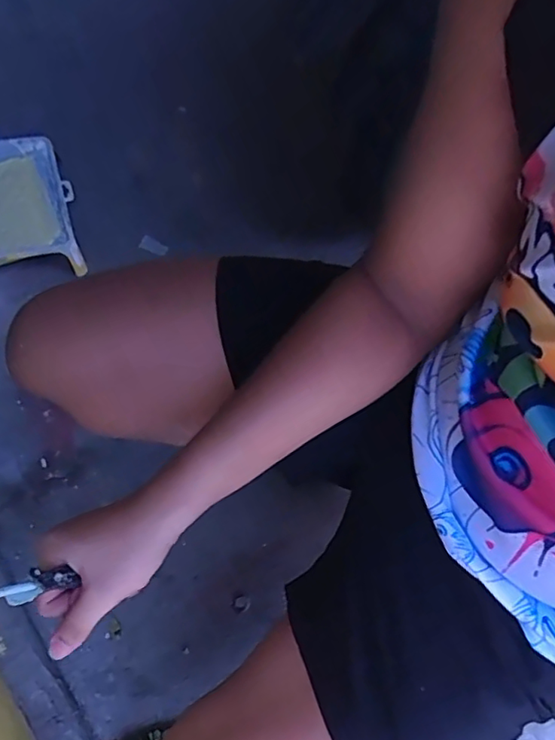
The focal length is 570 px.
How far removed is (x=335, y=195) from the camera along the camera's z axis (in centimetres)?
89.6

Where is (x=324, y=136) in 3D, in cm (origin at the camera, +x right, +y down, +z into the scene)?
(5.4, -29.9, 84.5)

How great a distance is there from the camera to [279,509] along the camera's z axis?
2.592ft

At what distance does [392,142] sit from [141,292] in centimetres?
41.6

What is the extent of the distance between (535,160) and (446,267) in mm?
132

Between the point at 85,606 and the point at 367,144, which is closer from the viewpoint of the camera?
the point at 85,606

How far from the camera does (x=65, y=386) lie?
503 millimetres

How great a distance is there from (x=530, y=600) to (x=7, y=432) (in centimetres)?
69.9

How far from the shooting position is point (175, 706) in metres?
0.66

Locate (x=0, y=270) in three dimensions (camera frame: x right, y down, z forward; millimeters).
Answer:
(-442, -149, 886)

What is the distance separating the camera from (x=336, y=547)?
1.751 feet

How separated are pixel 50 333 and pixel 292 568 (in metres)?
0.46

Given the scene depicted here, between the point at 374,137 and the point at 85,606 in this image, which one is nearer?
the point at 85,606

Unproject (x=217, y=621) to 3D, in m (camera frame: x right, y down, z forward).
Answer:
(-0.083, 0.350, 0.726)

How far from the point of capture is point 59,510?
2.450ft

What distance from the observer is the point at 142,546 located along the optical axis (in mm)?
383

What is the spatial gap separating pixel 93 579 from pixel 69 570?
2.1 cm

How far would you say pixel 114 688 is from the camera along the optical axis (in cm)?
66.0

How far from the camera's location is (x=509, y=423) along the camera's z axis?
1.269 ft

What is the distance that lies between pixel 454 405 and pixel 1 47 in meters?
1.32
